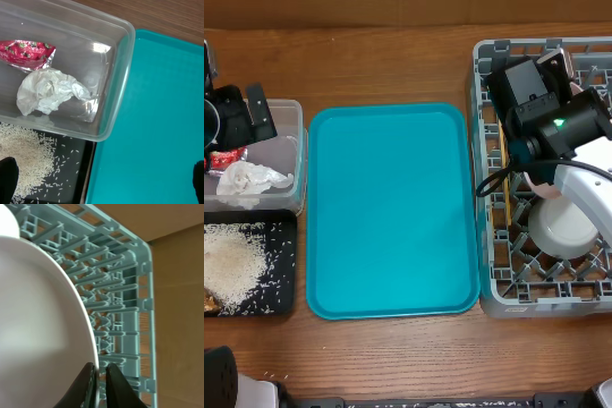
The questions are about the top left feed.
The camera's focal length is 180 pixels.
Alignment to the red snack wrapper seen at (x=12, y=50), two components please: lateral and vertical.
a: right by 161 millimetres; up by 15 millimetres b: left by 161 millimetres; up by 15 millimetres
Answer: b
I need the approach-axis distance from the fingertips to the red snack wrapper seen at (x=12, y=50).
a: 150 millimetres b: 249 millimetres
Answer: b
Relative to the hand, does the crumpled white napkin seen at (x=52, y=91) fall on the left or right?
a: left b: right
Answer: a
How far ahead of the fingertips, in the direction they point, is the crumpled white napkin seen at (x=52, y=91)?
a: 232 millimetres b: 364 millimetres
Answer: a
